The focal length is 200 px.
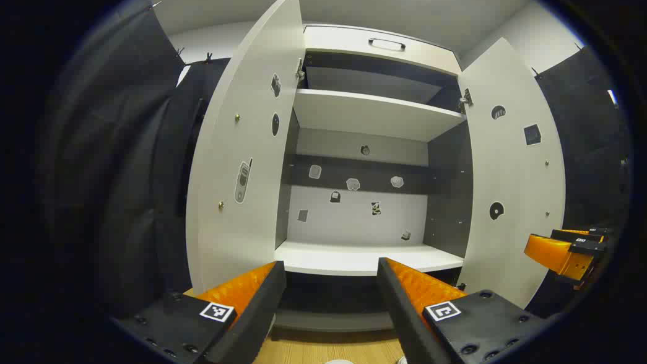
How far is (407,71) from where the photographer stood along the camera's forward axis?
470 mm

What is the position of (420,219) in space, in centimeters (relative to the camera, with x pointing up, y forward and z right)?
(-15.7, 64.0, 34.4)

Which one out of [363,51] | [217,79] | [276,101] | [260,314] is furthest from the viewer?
[217,79]

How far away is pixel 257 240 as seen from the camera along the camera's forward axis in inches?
10.79

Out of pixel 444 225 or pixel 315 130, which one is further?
pixel 315 130

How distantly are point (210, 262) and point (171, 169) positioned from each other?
0.883 meters

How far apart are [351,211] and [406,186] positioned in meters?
0.215

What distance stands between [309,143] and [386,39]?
47.1cm

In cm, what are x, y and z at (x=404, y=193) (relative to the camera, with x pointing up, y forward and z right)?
(-4.7, 64.5, 28.0)

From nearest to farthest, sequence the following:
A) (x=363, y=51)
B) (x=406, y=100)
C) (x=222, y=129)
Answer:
(x=222, y=129), (x=363, y=51), (x=406, y=100)

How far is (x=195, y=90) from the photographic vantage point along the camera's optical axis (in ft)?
2.792

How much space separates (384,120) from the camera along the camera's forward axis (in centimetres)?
52.8

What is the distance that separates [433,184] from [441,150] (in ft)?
0.442

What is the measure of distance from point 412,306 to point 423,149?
2.248ft

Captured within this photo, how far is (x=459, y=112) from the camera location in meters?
0.437

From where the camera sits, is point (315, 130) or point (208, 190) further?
point (315, 130)

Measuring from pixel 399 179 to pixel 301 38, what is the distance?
1.897 feet

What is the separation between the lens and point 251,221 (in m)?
0.243

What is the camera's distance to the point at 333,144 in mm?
654

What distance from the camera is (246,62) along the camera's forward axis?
6.29 inches

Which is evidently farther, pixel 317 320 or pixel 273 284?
pixel 317 320

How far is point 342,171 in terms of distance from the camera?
652mm

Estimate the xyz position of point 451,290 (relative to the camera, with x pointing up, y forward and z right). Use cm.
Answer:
(-7.2, 8.0, 7.2)
